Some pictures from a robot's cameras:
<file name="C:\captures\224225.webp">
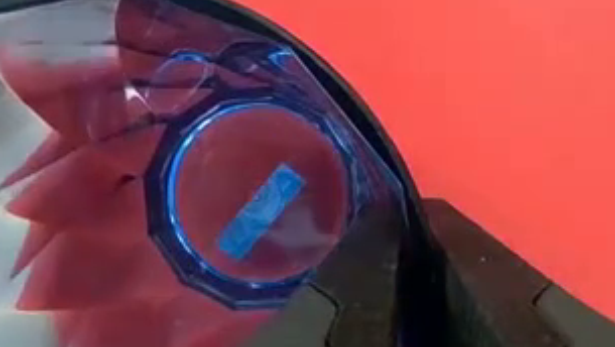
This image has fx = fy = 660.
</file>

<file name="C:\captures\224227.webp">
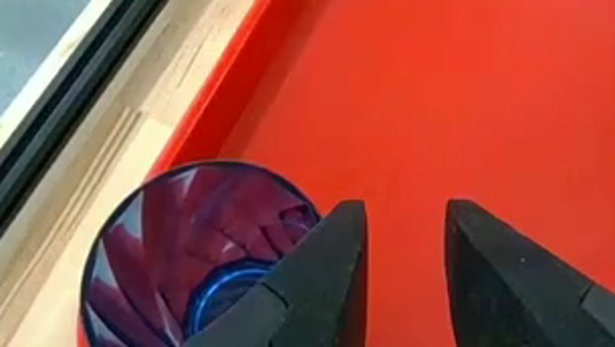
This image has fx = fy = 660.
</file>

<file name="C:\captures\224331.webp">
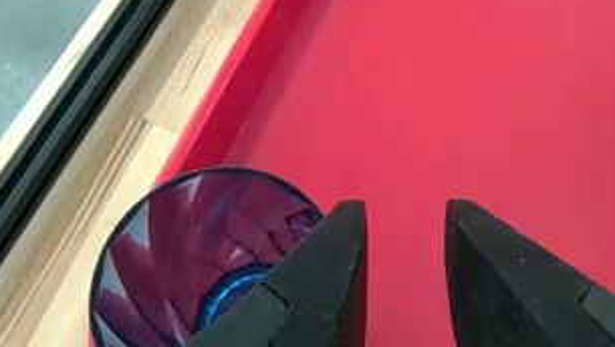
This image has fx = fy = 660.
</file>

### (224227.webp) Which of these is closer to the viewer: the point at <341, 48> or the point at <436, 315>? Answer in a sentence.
The closer one is the point at <436, 315>.

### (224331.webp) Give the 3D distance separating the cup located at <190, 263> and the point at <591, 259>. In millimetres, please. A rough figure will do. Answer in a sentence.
It comes to 211 millimetres.

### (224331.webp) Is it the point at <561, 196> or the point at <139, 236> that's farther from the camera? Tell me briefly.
The point at <561, 196>, I'd say.

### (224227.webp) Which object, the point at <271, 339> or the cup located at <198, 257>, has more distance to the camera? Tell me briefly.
Farther: the cup located at <198, 257>

